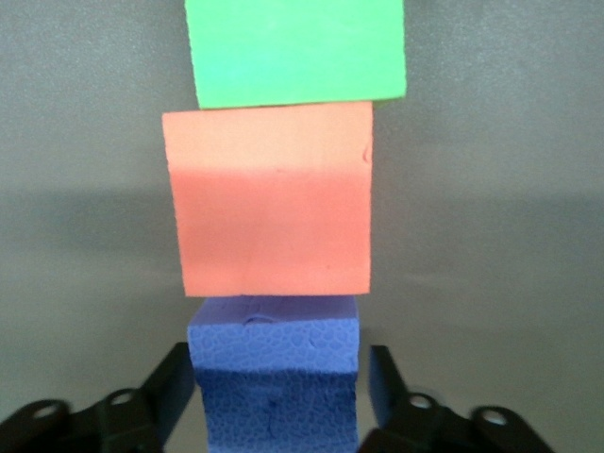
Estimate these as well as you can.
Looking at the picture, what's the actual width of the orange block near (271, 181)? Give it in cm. 5.5
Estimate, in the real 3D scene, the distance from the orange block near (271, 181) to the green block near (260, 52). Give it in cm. 3.4
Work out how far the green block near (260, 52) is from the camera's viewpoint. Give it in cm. 9.6
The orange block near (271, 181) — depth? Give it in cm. 10.3
